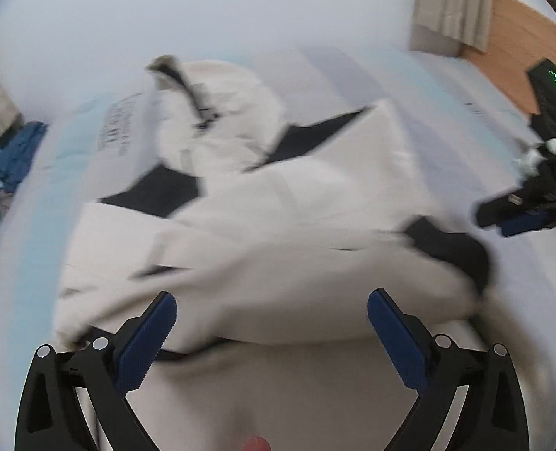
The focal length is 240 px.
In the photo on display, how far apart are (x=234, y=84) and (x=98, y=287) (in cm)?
33.9

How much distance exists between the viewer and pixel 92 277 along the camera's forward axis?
0.171m

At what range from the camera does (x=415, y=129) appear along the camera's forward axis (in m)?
0.271

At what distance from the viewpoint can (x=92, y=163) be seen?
12.56 inches

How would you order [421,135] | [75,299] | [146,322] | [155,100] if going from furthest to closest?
[155,100]
[421,135]
[75,299]
[146,322]

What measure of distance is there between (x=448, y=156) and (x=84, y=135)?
0.711m

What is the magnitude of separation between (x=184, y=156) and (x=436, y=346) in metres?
0.287

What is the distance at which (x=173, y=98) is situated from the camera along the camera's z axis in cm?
34.8

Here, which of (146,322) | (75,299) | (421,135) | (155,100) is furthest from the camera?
(155,100)

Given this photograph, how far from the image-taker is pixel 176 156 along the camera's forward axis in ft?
0.862

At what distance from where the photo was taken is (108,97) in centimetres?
49.5

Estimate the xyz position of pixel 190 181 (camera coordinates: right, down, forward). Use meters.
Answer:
(-0.091, -0.046, 0.234)

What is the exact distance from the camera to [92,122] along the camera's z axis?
0.428 meters

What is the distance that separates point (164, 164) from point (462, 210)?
1.102 feet

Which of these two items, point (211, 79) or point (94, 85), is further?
point (94, 85)

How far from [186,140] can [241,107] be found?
0.306 ft

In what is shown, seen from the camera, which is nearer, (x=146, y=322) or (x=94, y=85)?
(x=146, y=322)

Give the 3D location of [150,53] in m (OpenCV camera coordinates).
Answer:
(-0.403, -0.562, 0.532)

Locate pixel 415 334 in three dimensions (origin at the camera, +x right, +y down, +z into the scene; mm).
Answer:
(50, 38, 68)

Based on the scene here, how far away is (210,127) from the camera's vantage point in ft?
0.943

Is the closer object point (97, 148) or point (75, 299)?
point (75, 299)

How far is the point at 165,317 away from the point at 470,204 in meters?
0.281

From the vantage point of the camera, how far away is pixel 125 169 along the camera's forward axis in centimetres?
27.5
